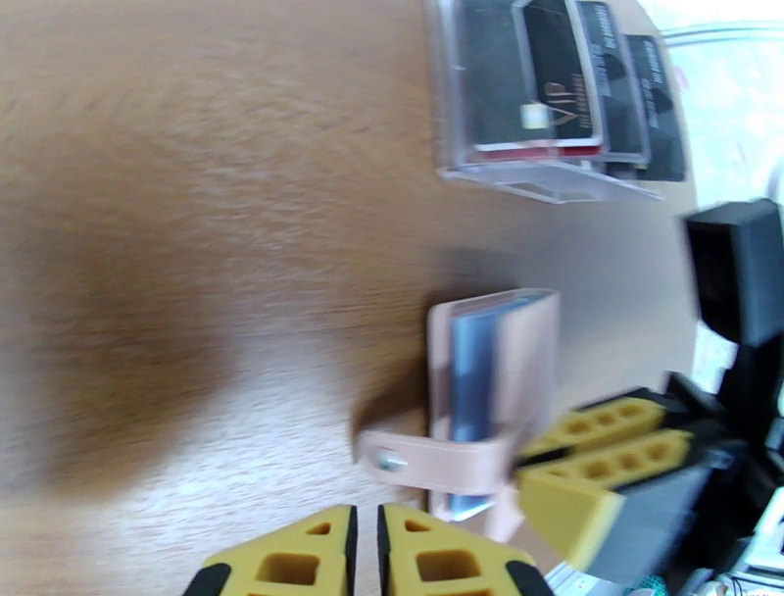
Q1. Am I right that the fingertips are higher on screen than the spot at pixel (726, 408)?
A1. Nope

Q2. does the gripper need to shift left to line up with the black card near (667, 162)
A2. Nope

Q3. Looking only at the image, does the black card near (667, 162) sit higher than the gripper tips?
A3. Yep

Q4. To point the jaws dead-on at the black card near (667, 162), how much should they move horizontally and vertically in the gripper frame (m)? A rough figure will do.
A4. Right by 0.15 meters, up by 0.08 meters

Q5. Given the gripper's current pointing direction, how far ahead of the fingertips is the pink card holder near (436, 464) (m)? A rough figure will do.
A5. 0.03 meters

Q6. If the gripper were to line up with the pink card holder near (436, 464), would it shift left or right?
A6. Right

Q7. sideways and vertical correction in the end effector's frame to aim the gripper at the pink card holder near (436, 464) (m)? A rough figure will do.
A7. Right by 0.02 meters, down by 0.02 meters

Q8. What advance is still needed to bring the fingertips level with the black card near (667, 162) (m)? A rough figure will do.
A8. 0.11 meters

